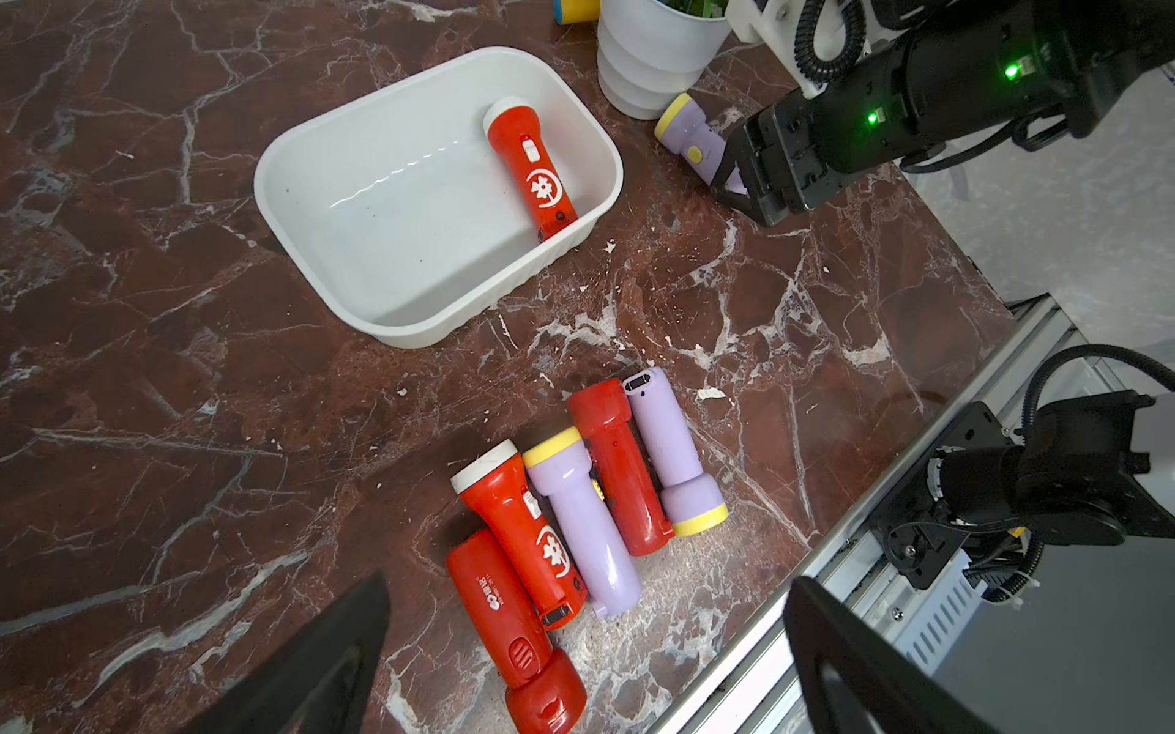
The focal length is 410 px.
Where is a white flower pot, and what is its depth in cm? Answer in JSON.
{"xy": [658, 47], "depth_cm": 35.5}
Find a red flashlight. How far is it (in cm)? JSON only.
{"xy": [597, 406], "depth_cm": 30.4}
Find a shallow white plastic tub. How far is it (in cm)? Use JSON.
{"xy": [389, 200], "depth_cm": 34.7}
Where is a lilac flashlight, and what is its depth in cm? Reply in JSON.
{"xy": [691, 498], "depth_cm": 30.0}
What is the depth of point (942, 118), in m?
0.199
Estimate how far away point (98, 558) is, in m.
0.249
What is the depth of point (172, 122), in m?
0.327
